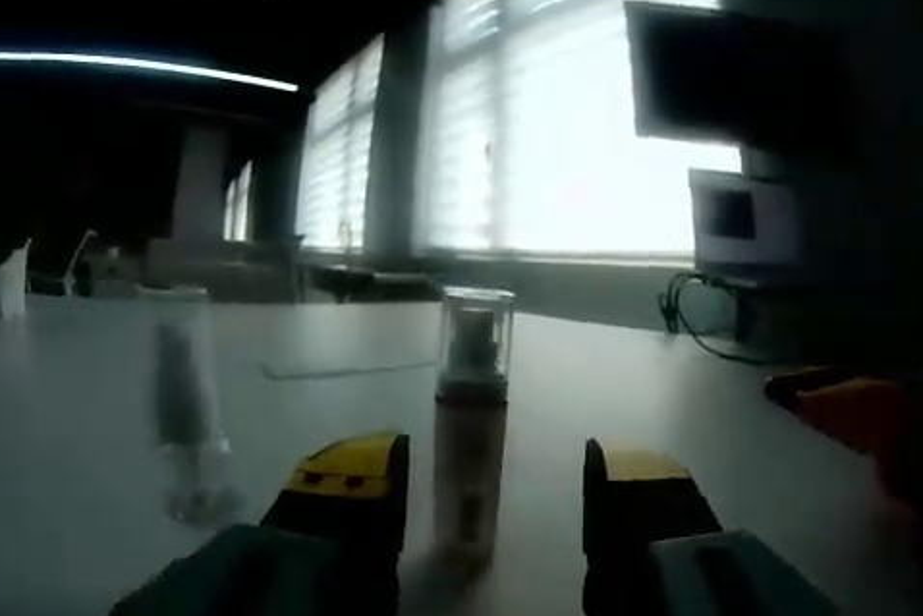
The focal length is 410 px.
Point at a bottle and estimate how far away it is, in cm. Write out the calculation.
Location: (477, 317)
Endpoints: (434, 424), (504, 428)
Size in the image = √((504 - 434)² + (428 - 424)²) = 70 px
Physical size ≈ 2.6 cm
Distance from the camera = focal length · physical size / size in the image = 410 · 2.6 / 70 = 15.2 cm
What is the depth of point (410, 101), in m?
2.494
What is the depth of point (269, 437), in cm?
26.7
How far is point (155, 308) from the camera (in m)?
0.095
